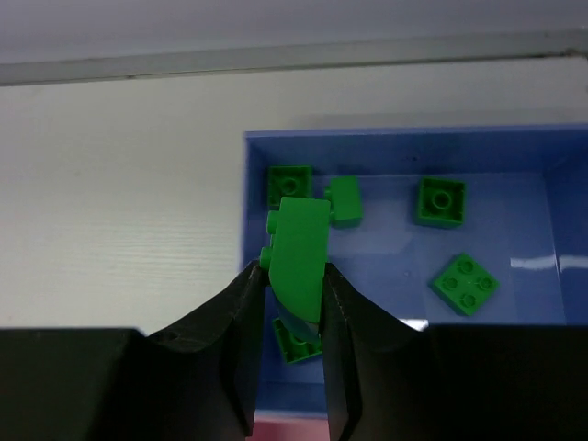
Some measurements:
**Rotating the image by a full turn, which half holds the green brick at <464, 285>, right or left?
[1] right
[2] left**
1

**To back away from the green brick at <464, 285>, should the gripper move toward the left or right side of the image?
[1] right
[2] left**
2

